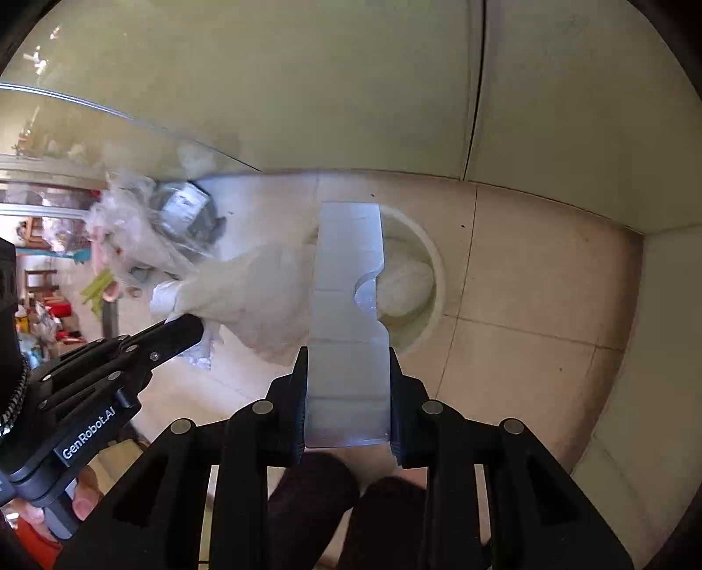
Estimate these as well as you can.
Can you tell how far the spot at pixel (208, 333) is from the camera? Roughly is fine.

0.18 m

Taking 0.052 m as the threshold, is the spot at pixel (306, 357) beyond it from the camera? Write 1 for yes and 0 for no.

1

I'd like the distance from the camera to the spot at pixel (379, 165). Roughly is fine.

0.33 m

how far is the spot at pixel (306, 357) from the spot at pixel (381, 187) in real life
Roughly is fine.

0.40 m

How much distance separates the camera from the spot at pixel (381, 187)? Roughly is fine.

0.44 m

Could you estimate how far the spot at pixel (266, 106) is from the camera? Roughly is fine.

0.20 m

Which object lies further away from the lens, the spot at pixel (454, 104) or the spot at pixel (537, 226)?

the spot at pixel (537, 226)

